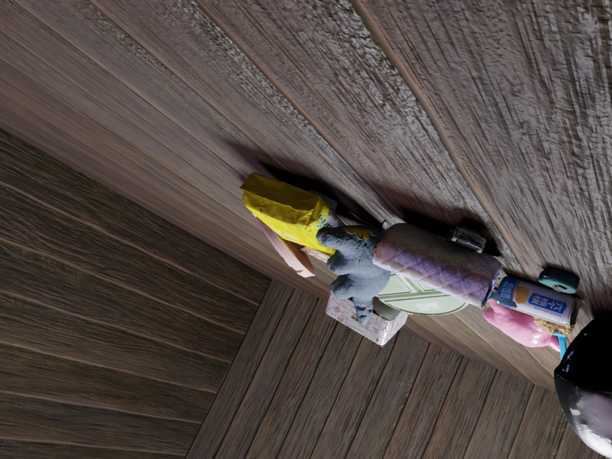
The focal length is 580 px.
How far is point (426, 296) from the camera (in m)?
1.243
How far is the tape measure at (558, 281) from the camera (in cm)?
89.8
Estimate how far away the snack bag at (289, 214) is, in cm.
110.1
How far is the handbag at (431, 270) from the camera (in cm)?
94.3
